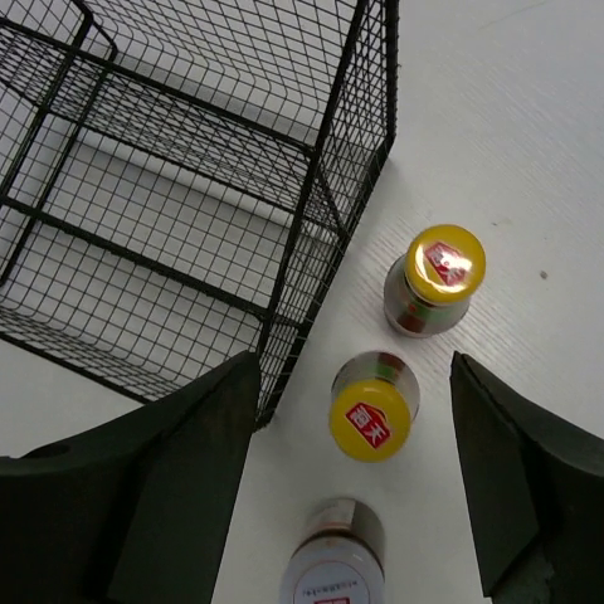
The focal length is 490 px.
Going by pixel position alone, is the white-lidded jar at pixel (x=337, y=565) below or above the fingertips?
below
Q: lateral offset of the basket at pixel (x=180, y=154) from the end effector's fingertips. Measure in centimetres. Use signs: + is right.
-15.2
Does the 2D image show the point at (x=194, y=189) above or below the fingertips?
above
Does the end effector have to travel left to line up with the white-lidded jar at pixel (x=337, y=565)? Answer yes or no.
yes
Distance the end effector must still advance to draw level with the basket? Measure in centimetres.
26.3
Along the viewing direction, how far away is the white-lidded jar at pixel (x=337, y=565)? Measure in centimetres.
28.3
